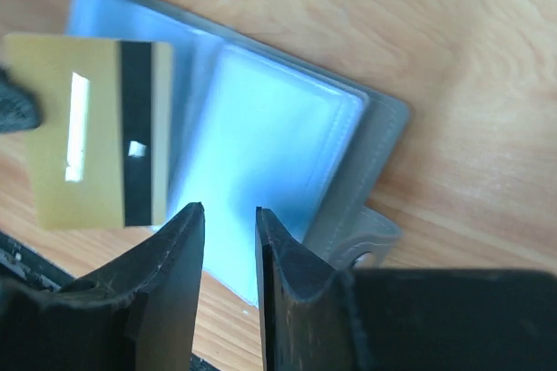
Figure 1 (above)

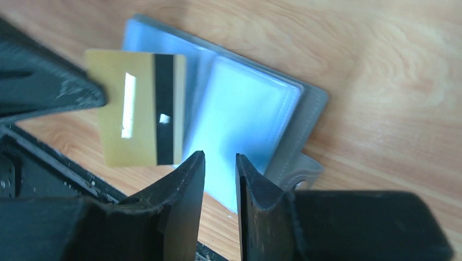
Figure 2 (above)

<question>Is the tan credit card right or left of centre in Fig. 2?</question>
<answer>left</answer>
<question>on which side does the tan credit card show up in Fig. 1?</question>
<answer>left</answer>
